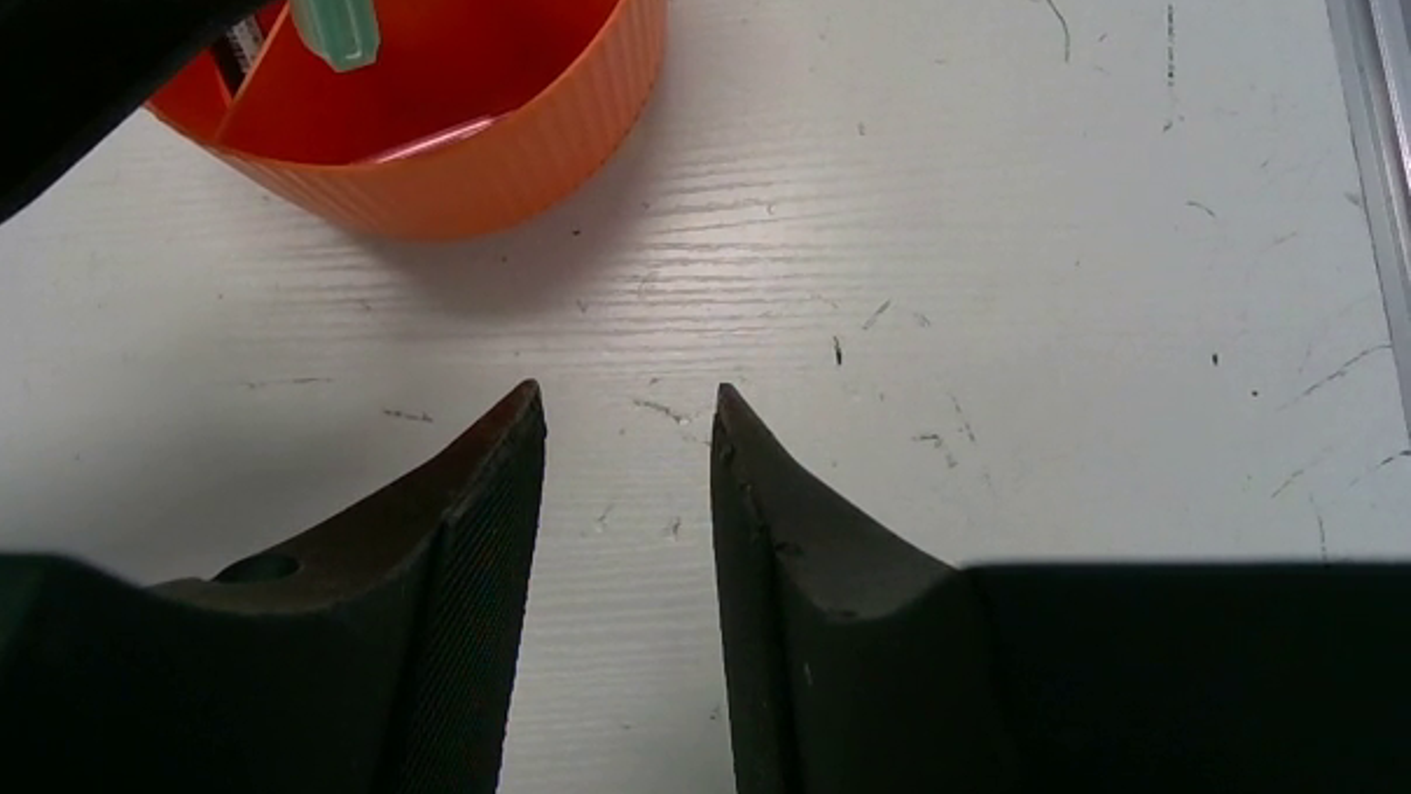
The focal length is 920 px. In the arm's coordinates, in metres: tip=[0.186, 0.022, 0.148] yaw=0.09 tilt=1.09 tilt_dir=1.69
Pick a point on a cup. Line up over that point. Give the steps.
Cup: pixel (501, 127)
Spot straight below the gripper: (667, 445)
Error right in the picture: about -0.033 m
Error up in the picture: about 0.066 m
Picture right, in the arm's axes = (cos(yaw), sin(yaw)) = (cos(0.09), sin(0.09)) = (0.996, 0.090)
Picture up, in the arm's axes = (-sin(yaw), cos(yaw)) = (-0.090, 0.996)
Move = error right * picture right + error up * picture up = -0.033 * (0.996, 0.090) + 0.066 * (-0.090, 0.996) = (-0.039, 0.063) m
Goal = tip + move = (0.186, 0.022) + (-0.039, 0.063) = (0.147, 0.085) m
Distance to move = sqrt((-0.039)^2 + 0.063^2) = 0.074 m
Lined up to begin with (within 0.02 m)? 0.074 >= 0.02, so no
